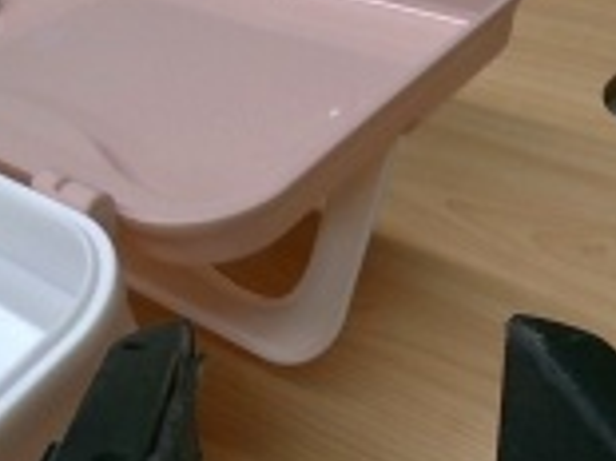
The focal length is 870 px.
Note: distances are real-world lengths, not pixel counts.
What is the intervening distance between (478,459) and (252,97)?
0.445ft

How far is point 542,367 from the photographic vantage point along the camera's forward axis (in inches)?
3.44

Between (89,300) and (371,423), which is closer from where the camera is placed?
(89,300)

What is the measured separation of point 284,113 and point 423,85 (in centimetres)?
4.4

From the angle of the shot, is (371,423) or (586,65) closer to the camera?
(371,423)

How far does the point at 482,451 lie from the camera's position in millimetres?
275

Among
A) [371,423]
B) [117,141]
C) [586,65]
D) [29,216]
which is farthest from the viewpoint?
[586,65]

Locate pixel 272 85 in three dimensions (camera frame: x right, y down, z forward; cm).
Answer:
(-1.2, -4.5, 28.2)

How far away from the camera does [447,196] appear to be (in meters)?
0.36

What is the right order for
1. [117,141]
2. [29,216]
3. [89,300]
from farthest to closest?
1. [117,141]
2. [29,216]
3. [89,300]

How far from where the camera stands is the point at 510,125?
1.276 feet

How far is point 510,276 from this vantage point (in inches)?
12.85

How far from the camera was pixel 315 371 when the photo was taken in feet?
1.01

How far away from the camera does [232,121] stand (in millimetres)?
268

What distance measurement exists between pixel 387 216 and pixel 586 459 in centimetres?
28.3

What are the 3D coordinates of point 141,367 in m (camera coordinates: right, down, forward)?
(-0.017, 0.014, 0.087)

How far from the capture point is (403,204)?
0.36 metres

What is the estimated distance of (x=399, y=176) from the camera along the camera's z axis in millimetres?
375

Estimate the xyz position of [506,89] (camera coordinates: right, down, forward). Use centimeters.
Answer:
(9.1, -6.4, 40.8)

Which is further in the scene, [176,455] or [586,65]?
[586,65]

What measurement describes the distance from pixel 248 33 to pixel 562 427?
0.25 metres

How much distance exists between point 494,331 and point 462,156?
0.318 ft

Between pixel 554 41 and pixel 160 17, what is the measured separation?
202 millimetres
